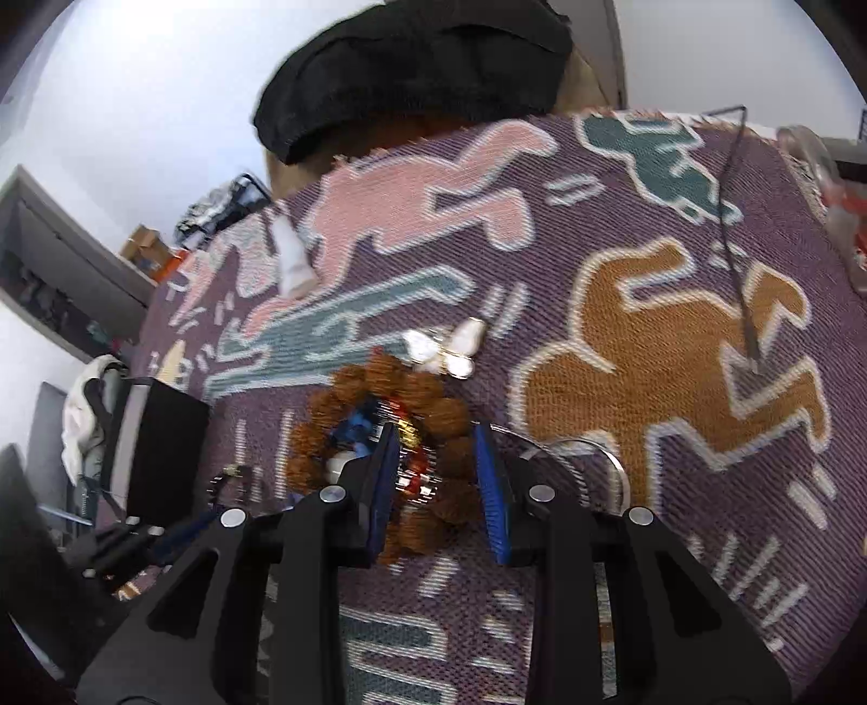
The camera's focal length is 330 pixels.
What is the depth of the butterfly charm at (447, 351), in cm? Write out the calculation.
Real size ≈ 3.5 cm
Edges: (411, 359), (480, 345)
Size in the image = √((480 - 411)² + (359 - 345)²) = 70 px
Depth = focal length × real size / size in the image = 330 × 3.5 / 70 = 16.5 cm
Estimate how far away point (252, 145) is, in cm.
129.9
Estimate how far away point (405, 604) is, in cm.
11.7
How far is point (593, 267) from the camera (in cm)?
16.0
